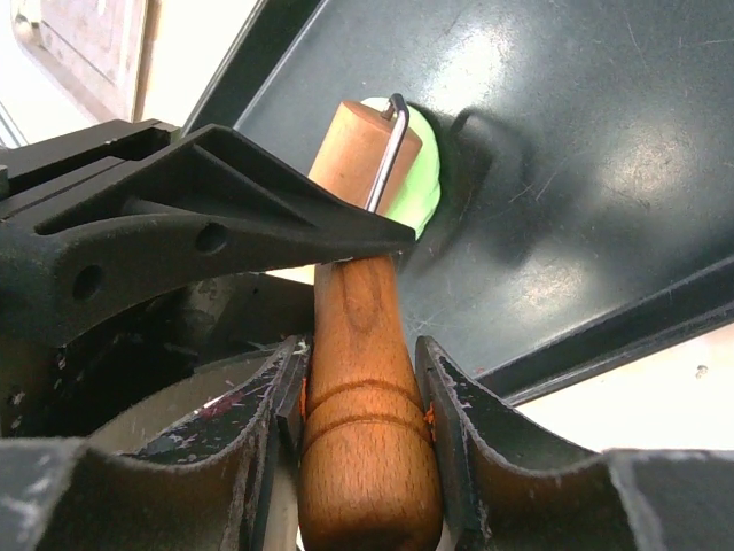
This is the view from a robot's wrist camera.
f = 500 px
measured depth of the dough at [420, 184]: 22.8 centimeters.
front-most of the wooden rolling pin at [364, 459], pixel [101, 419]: The wooden rolling pin at [364, 459].
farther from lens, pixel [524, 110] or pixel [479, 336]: Pixel [479, 336].
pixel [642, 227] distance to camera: 18.7 centimeters.
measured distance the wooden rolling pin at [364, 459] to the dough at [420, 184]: 15.7 centimeters.
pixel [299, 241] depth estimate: 14.1 centimeters.
